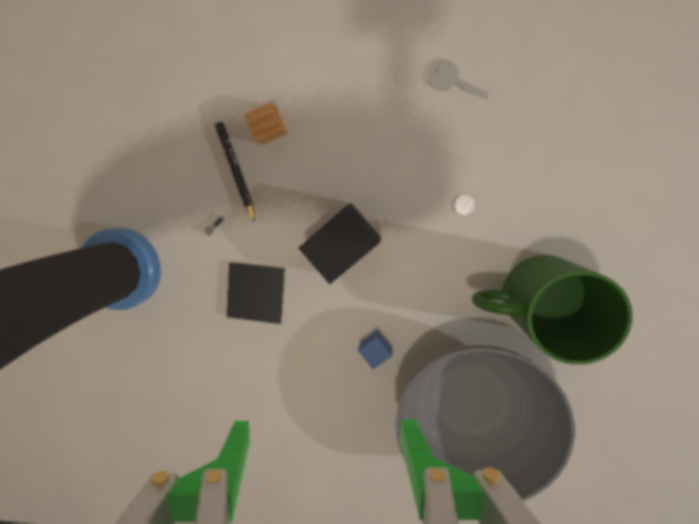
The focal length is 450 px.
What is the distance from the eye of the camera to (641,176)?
0.425 meters

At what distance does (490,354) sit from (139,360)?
0.385 m

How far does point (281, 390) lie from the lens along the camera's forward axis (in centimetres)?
49.2

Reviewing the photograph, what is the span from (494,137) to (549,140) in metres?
0.049

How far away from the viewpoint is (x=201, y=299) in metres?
0.483

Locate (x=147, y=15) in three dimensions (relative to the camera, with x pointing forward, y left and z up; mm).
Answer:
(439, 205, 250)

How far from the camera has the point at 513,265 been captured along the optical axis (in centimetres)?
44.7

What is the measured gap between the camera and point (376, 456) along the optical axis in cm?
49.4

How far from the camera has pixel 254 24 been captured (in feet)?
1.417

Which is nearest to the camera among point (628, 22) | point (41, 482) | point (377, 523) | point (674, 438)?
point (628, 22)

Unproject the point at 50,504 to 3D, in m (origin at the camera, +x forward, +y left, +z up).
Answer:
(0.547, 0.383, -0.311)

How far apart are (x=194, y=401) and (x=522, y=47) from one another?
1.626ft

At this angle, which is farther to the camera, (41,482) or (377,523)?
(41,482)

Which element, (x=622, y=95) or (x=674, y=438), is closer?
(x=622, y=95)

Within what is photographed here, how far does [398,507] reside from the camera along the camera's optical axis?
19.72 inches

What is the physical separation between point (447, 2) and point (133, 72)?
1.044ft

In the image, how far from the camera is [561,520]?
0.485 metres
